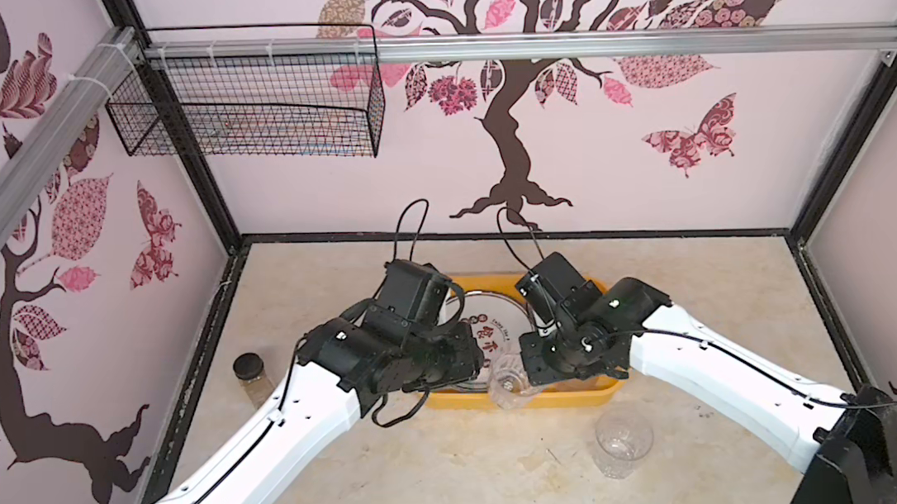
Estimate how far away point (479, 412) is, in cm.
98.6
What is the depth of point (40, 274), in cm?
76.2
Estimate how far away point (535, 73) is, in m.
1.012
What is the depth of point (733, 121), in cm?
109.1
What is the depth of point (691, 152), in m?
1.153
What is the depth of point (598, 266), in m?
1.193
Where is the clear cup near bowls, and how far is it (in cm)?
(621, 441), 94.4 cm
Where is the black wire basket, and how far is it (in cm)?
(316, 91), 96.3 cm
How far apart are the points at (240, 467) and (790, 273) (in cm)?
108.5
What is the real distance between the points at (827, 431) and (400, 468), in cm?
63.9
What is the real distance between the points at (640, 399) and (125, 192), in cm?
85.6
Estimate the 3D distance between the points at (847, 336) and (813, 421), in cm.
77.7
